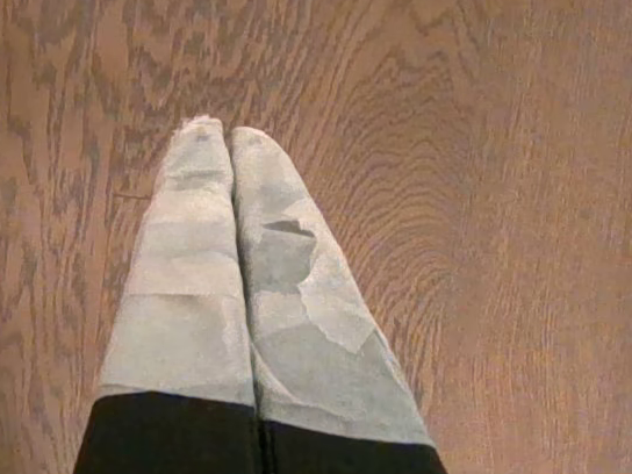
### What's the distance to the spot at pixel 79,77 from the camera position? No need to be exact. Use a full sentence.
From the lens, the spot at pixel 79,77 is about 51 cm away.

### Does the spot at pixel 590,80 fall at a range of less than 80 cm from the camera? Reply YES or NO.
YES

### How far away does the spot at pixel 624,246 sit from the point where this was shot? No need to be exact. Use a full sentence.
The spot at pixel 624,246 lies at roughly 63 cm from the camera.

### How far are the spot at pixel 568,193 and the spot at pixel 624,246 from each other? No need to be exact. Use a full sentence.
A straight line from the spot at pixel 568,193 to the spot at pixel 624,246 would be 6 cm long.

